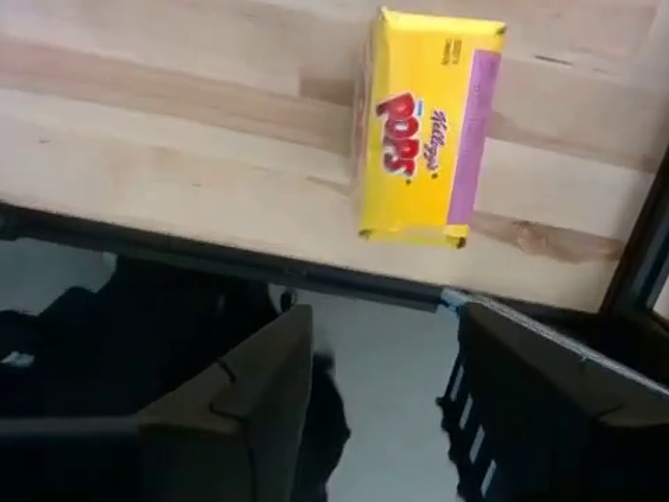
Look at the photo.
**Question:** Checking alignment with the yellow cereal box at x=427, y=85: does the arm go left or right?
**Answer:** right

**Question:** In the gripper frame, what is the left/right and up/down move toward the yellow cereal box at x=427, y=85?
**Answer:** right 12 mm / up 53 mm

